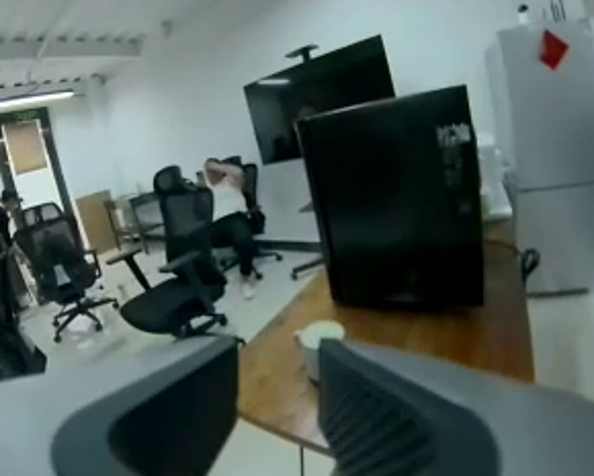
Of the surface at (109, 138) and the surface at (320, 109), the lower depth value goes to the surface at (320, 109).
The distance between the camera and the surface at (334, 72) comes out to 1.92 m.
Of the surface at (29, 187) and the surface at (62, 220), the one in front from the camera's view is the surface at (62, 220).
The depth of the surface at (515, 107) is 1.30 m.
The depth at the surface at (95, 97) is 4.22 m.
